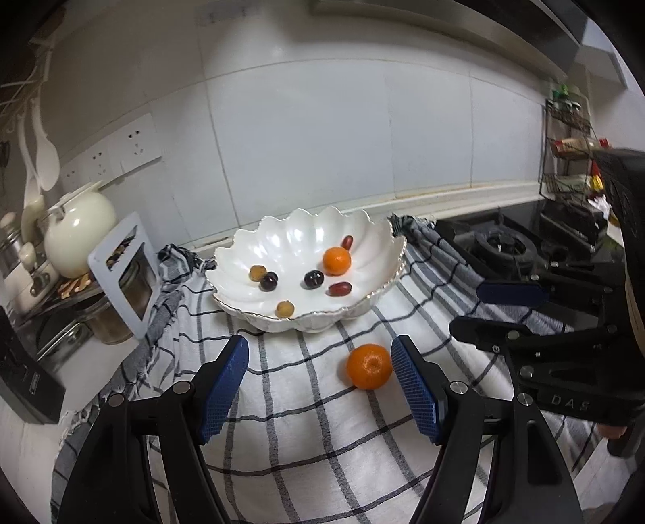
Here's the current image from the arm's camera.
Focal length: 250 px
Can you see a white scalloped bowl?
yes
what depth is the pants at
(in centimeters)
no pants visible
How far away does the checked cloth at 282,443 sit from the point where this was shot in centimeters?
19.0 cm
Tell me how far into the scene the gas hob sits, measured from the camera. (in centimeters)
32.1 cm
